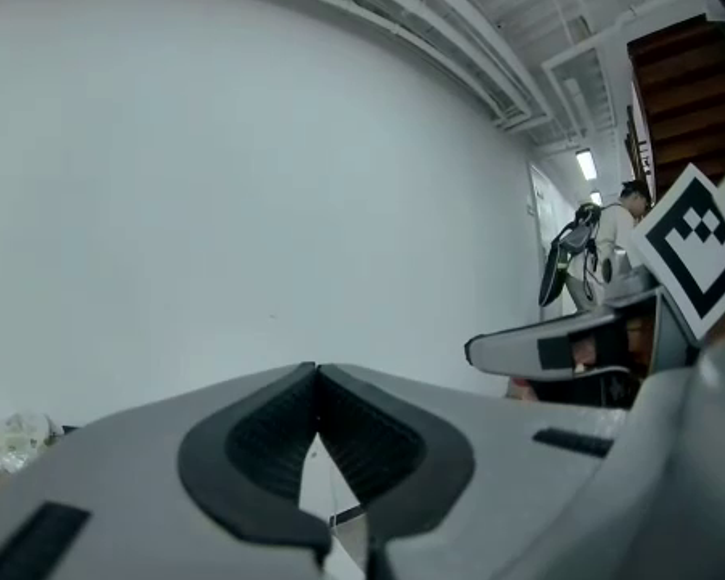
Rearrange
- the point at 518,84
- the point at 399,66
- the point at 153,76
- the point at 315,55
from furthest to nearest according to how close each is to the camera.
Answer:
the point at 518,84 > the point at 399,66 > the point at 315,55 > the point at 153,76

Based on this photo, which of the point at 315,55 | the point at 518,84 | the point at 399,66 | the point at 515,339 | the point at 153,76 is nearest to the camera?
the point at 515,339

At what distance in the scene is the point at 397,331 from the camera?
1.08 m

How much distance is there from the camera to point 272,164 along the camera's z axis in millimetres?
711

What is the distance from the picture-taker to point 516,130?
200.3 centimetres

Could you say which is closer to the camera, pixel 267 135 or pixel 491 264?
pixel 267 135

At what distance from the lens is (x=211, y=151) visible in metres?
0.58

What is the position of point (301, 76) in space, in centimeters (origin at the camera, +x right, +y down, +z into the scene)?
(-22.5, -89.3, 75.2)

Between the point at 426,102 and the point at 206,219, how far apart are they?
1.48m

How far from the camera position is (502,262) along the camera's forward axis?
5.741 feet

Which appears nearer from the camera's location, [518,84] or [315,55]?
[315,55]

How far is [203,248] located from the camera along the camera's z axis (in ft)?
1.97

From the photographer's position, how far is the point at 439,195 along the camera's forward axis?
1269 millimetres

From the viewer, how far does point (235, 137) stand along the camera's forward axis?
62.5 centimetres

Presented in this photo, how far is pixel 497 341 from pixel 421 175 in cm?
122.3

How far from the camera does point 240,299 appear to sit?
0.68 metres

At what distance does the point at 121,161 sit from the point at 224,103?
0.40m

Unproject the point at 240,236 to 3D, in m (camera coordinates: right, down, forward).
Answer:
(-0.373, -0.157, 0.666)

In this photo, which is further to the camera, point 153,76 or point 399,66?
point 399,66

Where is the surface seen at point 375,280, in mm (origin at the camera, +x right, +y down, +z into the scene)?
(53, -38, 992)

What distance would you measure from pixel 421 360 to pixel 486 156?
1.64m

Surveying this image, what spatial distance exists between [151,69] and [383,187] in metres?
1.03

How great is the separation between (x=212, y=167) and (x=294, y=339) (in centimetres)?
62.5
